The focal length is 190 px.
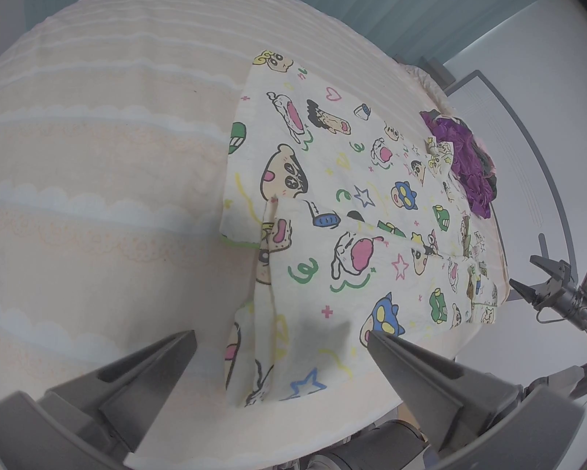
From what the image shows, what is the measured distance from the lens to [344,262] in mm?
132

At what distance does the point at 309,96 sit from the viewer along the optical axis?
0.198m

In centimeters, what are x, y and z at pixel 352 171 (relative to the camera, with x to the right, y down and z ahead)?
(6.3, -6.6, 19.2)

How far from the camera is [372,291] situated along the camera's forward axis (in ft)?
0.464

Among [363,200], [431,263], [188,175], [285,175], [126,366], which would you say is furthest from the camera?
[431,263]

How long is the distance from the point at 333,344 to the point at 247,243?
8.3cm

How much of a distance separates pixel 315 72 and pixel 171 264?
325 millimetres

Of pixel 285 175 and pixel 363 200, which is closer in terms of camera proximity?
pixel 285 175

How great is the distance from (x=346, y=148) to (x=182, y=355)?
0.760ft

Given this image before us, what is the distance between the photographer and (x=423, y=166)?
0.300m

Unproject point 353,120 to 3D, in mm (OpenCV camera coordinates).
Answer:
(82, -154, 230)

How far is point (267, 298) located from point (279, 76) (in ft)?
0.785

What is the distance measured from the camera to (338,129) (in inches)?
8.16

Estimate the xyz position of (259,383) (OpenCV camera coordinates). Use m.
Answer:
(-0.017, 0.079, 0.084)

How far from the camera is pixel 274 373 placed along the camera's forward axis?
3.39 inches

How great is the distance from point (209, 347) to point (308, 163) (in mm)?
154

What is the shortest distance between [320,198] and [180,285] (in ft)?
0.383

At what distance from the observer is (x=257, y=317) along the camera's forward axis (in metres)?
0.096

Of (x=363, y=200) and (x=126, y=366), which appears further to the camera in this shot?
(x=363, y=200)

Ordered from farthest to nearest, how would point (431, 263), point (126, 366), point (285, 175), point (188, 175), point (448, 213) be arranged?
1. point (448, 213)
2. point (431, 263)
3. point (285, 175)
4. point (188, 175)
5. point (126, 366)

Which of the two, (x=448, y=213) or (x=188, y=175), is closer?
(x=188, y=175)

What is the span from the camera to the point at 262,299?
100mm

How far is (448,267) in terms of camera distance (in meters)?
0.242
